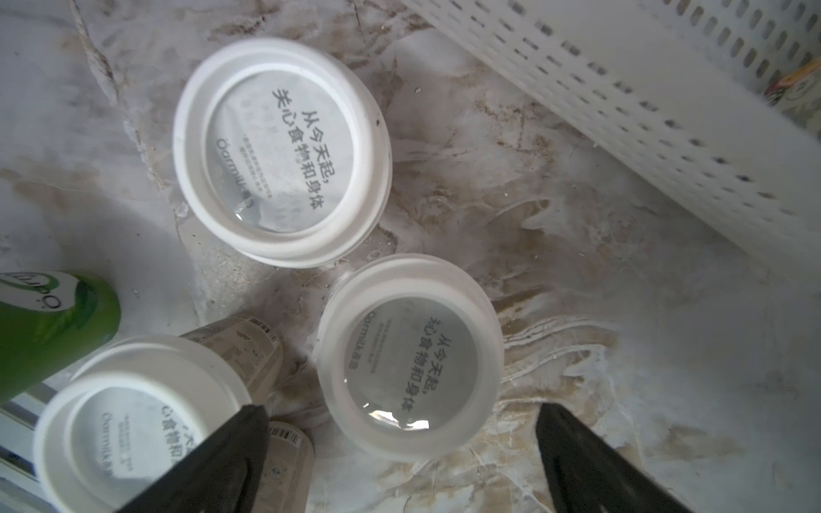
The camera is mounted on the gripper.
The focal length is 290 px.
Sideways distance, fingertips to the white yogurt cup at 283,143 in m? Leave out the unit. Positive means right.
-0.043
How far forward is the white yogurt cup at 283,143, measured from the fingertips along where the gripper points in m? Leave out the unit.
0.044
As seen by the hand camera, should the hand move up or down to line up on the white yogurt cup at 283,143?
up
